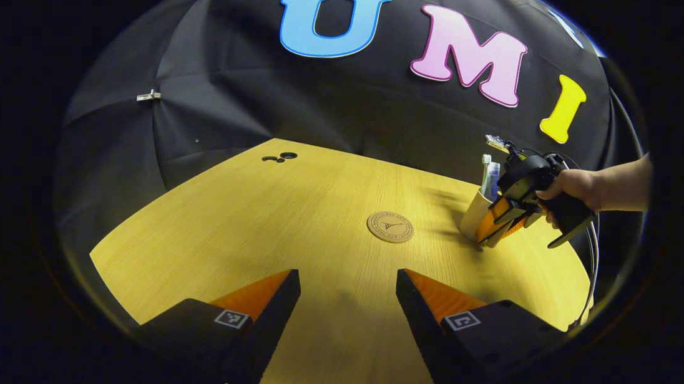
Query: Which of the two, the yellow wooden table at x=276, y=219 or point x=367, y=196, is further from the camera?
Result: point x=367, y=196
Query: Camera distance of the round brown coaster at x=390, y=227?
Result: approximately 0.334 m
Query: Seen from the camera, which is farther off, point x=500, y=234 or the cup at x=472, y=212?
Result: the cup at x=472, y=212
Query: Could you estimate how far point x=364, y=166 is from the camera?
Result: approximately 0.548 m
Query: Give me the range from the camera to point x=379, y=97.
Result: approximately 0.484 m
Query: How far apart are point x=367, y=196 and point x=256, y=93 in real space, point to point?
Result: approximately 0.492 m
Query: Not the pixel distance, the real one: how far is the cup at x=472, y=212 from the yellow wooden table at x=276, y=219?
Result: approximately 0.357 m
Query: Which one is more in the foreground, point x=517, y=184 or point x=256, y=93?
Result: point x=517, y=184
